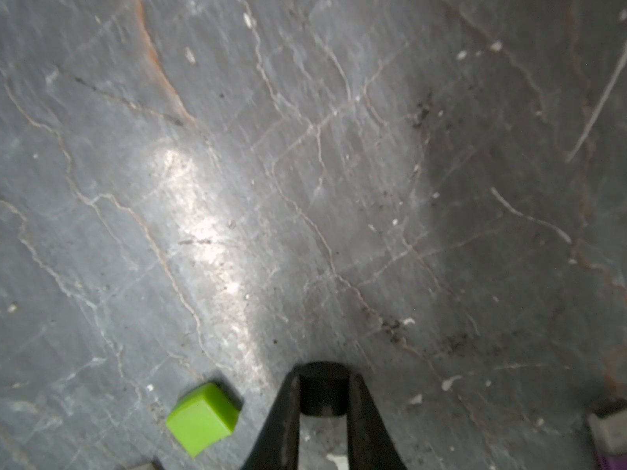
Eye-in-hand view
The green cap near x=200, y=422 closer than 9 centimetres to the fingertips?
Yes.

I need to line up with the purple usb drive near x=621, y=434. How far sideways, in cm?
That's 10.5 centimetres to the right.

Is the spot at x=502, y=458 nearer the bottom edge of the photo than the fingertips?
Yes.

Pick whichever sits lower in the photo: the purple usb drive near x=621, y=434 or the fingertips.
The purple usb drive near x=621, y=434 is lower in the photo.

